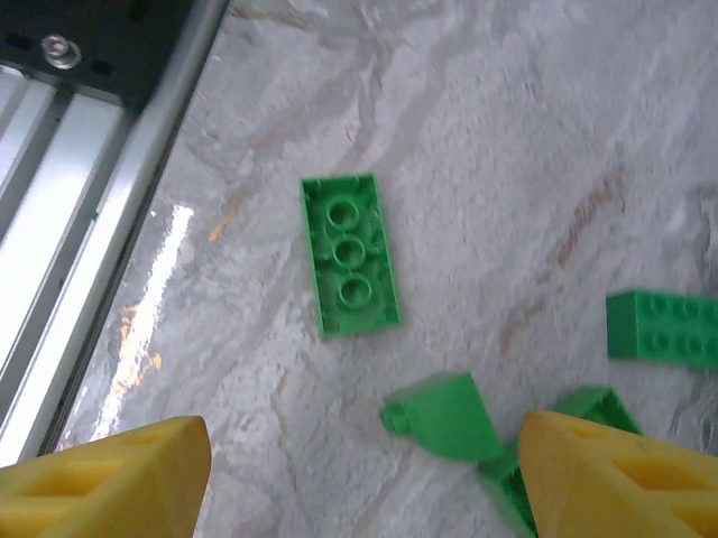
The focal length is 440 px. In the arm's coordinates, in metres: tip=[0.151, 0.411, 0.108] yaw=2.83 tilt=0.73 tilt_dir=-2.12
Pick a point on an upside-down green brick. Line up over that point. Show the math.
Upside-down green brick: at (351, 269)
Where the gripper would land: (321, 413)
Gap right in the picture: about 0.010 m
Gap up in the picture: about 0.056 m
Picture right, in the arm's axes = (cos(yaw), sin(yaw)) = (cos(2.83), sin(2.83)) = (-0.952, 0.307)
Picture up, in the arm's axes = (-sin(yaw), cos(yaw)) = (-0.307, -0.952)
Move = gap right * picture right + gap up * picture up = 0.010 * (-0.952, 0.307) + 0.056 * (-0.307, -0.952) = (-0.027, -0.050) m
Target = tip + move = (0.151, 0.411) + (-0.027, -0.050) = (0.124, 0.361) m
Distance to move = sqrt((-0.027)^2 + (-0.050)^2) = 0.057 m
Lined up before moving (within 0.02 m)? 0.057 >= 0.02, so no
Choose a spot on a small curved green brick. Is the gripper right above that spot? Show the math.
Small curved green brick: at (443, 416)
Where the gripper would land: (321, 413)
Gap right in the picture: about 0.040 m
Gap up in the picture: about -0.001 m
Picture right, in the arm's axes = (cos(yaw), sin(yaw)) = (cos(2.83), sin(2.83)) = (-0.952, 0.307)
Picture up, in the arm's axes = (-sin(yaw), cos(yaw)) = (-0.307, -0.952)
Move = gap right * picture right + gap up * picture up = 0.040 * (-0.952, 0.307) + (-0.001) * (-0.307, -0.952) = (-0.038, 0.013) m
Target = tip + move = (0.151, 0.411) + (-0.038, 0.013) = (0.113, 0.424) m
Distance to move = sqrt((-0.038)^2 + 0.013^2) = 0.040 m
Lined up (within 0.02 m)? 0.040 >= 0.02, so no
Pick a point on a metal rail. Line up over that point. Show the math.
Metal rail: at (67, 168)
Where the gripper would land: (321, 413)
Gap right in the picture: about -0.108 m
Gap up in the picture: about 0.102 m
Picture right, in the arm's axes = (cos(yaw), sin(yaw)) = (cos(2.83), sin(2.83)) = (-0.952, 0.307)
Picture up, in the arm's axes = (-sin(yaw), cos(yaw)) = (-0.307, -0.952)
Move = gap right * picture right + gap up * picture up = -0.108 * (-0.952, 0.307) + 0.102 * (-0.307, -0.952) = (0.072, -0.130) m
Target = tip + move = (0.151, 0.411) + (0.072, -0.130) = (0.223, 0.281) m
Distance to move = sqrt(0.072^2 + (-0.130)^2) = 0.149 m
Lined up before moving (within 0.02 m)? 0.149 >= 0.02, so no
